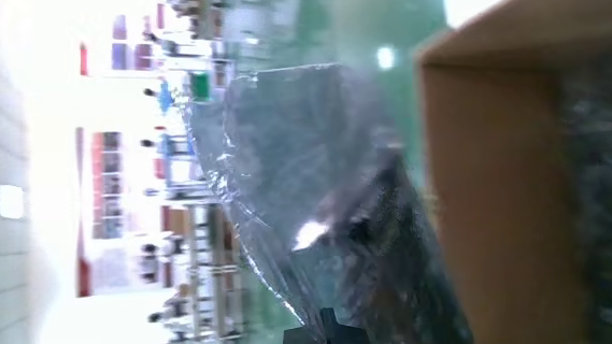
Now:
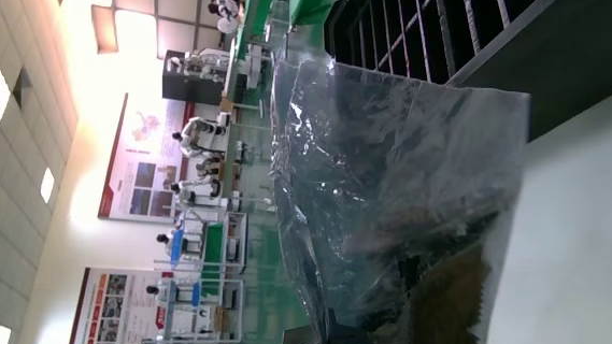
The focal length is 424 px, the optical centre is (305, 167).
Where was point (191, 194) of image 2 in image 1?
[172, 42]
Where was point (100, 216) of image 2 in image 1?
[80, 74]
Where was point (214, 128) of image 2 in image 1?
out of view
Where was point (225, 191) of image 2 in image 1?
[206, 32]
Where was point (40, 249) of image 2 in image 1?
[25, 112]
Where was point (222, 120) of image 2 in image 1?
out of view
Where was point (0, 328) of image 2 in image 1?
[6, 187]
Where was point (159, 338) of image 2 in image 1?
[162, 186]
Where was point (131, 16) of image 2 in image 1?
out of view
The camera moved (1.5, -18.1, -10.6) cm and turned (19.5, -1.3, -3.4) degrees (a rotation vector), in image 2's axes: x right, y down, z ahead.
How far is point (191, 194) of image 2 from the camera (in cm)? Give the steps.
In image 1: (172, 42)
Lens distortion: small
With the camera's turn undone = (172, 42) rotated by (-19.5, 1.3, 3.4) degrees = (191, 183)
Disparity in y = 183 − 194 = -11 px
Pixels from centre = 183 − 167 = 16 px
Depth = (focal length × move down − pixels from centre × move ahead) ÷ disparity = (424 × (-18.1) − 16 × (-10.6)) ÷ (-11) = (-7674.4 − (-169.6)) ÷ (-11) = -7504.8 ÷ (-11) = 682.3 cm
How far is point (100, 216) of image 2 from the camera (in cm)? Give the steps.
In image 1: (80, 74)
Lens distortion: small
With the camera's turn undone = (80, 74) rotated by (-19.5, 1.3, 3.4) degrees = (98, 208)
Disparity in y = 208 − 216 = -8 px, too small to triangulate
Estimated depth ≈ 724.5 cm
